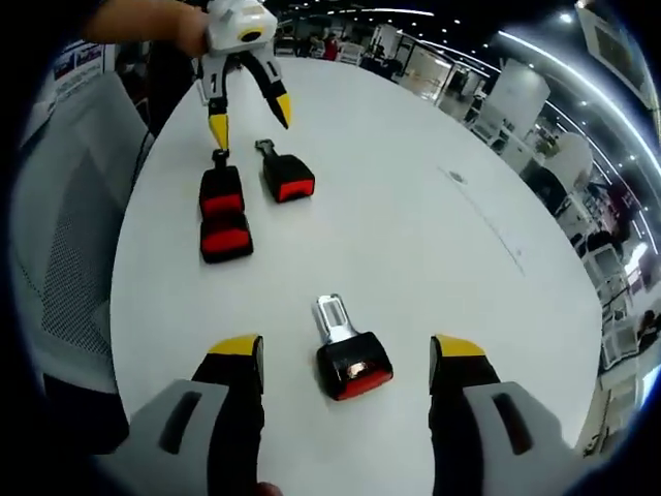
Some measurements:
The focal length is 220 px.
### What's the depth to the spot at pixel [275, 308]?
18.6 centimeters or so.

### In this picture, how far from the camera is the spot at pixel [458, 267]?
Looks like 27.5 centimeters.

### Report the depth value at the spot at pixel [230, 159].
The depth is 30.4 centimeters.

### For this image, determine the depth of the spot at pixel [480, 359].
About 7.2 centimeters from the camera.

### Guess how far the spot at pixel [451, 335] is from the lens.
I'd estimate 20.6 centimeters.

